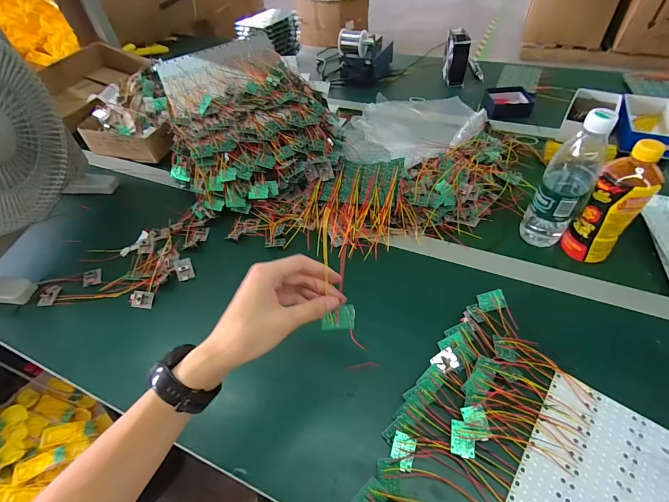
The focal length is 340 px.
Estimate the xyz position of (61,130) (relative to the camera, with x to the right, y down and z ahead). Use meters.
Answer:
(-0.516, -0.228, 0.645)

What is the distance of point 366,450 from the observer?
481 millimetres

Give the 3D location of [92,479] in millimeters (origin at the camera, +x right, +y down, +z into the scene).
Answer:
(-204, 193, 289)

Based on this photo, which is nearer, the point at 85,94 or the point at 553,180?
the point at 553,180

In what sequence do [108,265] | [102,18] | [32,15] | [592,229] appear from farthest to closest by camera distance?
1. [32,15]
2. [102,18]
3. [108,265]
4. [592,229]

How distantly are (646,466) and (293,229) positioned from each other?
0.554 metres

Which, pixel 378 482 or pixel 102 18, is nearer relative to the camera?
pixel 378 482

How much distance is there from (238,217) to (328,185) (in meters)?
0.185

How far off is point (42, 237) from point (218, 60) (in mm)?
514

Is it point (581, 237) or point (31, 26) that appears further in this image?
point (31, 26)

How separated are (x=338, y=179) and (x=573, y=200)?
1.237 feet

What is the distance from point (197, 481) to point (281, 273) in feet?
3.339

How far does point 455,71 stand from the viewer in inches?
38.18

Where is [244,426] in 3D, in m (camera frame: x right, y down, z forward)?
(-0.121, 0.237, 0.460)

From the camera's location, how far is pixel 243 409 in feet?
1.535

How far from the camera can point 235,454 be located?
440 millimetres

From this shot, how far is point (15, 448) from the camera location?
83.8 centimetres

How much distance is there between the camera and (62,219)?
0.732m

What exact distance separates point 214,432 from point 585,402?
46.0 centimetres

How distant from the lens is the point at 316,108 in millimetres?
679

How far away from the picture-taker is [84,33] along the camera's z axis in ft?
3.977

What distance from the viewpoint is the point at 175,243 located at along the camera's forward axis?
628 mm

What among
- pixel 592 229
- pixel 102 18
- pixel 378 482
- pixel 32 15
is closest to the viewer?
pixel 378 482
